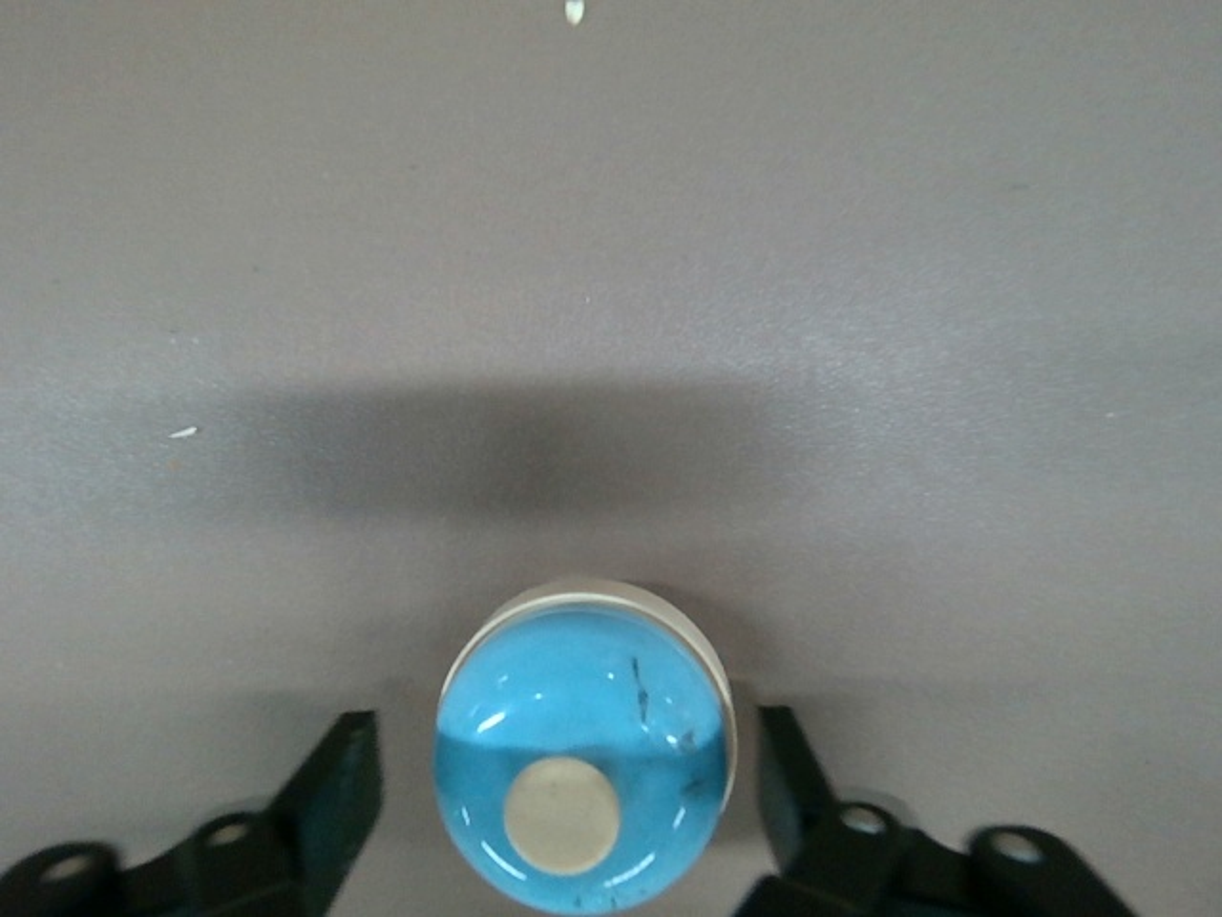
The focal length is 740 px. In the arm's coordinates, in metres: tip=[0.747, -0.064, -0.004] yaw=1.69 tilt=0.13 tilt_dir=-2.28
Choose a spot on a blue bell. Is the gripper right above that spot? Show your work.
Blue bell: at (583, 747)
Where the gripper would land: (567, 730)
Gap right in the picture ≈ 0.008 m
Gap up in the picture ≈ 0.012 m, after correcting for the viewing angle (in raw pixels, the point is below the landing spot)
Picture right, in the arm's axes = (cos(yaw), sin(yaw)) = (cos(1.69), sin(1.69)) = (-0.119, 0.993)
Picture up, in the arm's axes = (-sin(yaw), cos(yaw)) = (-0.993, -0.119)
Move = gap right × picture right + gap up × picture up = 0.008 × (-0.119, 0.993) + 0.012 × (-0.993, -0.119) = (-0.013, 0.007) m
Target = tip + move = (0.747, -0.064) + (-0.013, 0.007) = (0.734, -0.057) m
Length of the move = √((-0.013)² + 0.007²) = 0.015 m
Lined up (within 0.02 m)? 0.015 < 0.02, so yes
